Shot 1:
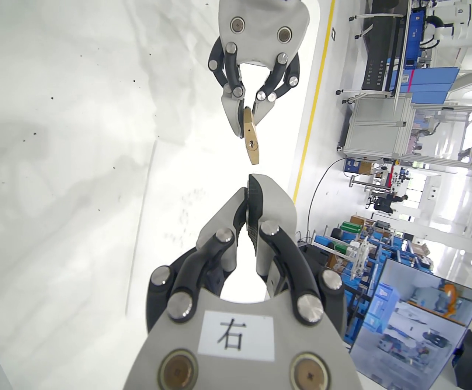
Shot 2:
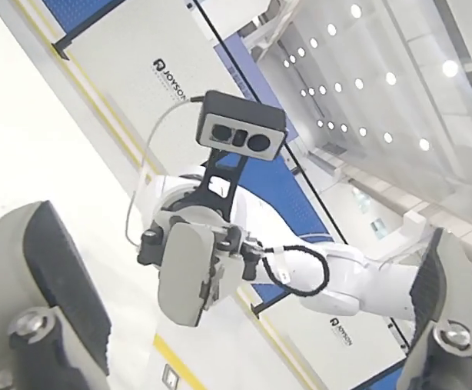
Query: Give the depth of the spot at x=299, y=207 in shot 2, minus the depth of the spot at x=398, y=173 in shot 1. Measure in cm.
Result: -104.0cm
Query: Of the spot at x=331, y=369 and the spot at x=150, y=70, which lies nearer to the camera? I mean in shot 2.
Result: the spot at x=150, y=70
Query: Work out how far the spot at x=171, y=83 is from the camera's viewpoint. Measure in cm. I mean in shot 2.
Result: 315.2cm
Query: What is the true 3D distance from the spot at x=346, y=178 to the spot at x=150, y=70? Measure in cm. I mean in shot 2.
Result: 586.0cm
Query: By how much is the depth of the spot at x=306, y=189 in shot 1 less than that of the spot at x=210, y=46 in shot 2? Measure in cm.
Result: 75.5cm
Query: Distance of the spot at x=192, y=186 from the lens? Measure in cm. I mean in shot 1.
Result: 30.3cm
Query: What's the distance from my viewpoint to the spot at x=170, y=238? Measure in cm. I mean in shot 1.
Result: 29.6cm
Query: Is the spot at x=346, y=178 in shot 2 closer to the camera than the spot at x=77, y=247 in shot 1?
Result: nope
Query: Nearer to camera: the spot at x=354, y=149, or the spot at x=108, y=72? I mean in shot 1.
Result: the spot at x=108, y=72
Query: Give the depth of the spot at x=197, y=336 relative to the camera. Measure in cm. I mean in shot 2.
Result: 254.1cm
